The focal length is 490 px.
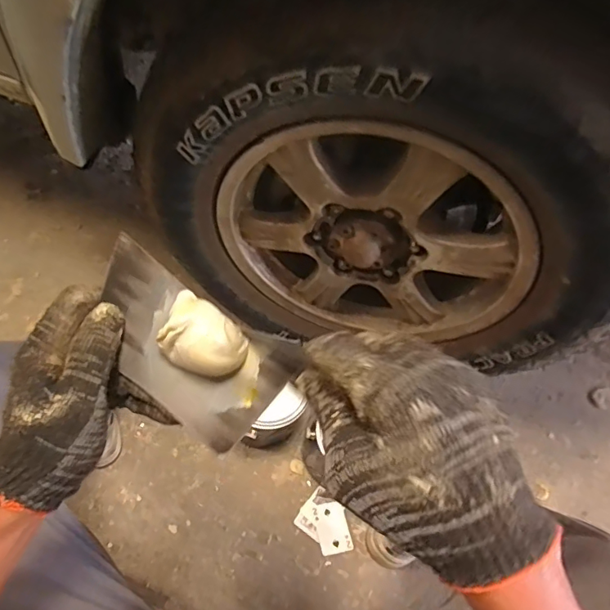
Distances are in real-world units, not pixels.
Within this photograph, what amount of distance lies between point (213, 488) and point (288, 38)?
670 mm

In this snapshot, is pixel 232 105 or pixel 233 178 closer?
pixel 232 105

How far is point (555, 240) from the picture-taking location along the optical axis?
60.0 cm

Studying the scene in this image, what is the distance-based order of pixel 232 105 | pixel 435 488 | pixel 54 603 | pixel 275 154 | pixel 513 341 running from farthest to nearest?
pixel 513 341 → pixel 275 154 → pixel 232 105 → pixel 54 603 → pixel 435 488

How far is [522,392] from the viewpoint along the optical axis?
1.038 meters

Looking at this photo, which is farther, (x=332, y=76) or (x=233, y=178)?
(x=233, y=178)

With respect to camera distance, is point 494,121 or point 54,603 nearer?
point 54,603

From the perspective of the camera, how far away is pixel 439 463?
0.736 ft

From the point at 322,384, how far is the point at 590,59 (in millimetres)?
355

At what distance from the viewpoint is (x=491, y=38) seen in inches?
17.57

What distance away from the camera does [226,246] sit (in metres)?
0.791

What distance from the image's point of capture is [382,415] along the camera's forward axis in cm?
23.4

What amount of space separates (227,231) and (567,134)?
44.2cm

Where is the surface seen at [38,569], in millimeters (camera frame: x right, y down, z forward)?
(-226, 224, 365)

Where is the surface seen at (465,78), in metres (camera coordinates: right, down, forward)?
(0.128, -0.183, 0.468)

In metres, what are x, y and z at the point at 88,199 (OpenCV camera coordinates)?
(-0.486, -0.232, 1.079)

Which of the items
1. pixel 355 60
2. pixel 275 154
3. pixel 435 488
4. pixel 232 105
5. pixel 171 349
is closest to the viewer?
pixel 435 488

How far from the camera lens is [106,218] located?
108.4cm

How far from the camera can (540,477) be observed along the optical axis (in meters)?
0.960

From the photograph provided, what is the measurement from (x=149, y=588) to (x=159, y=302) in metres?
0.656

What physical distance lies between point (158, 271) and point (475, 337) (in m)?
0.598

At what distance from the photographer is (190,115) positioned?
570mm

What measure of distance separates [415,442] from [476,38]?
35.4cm
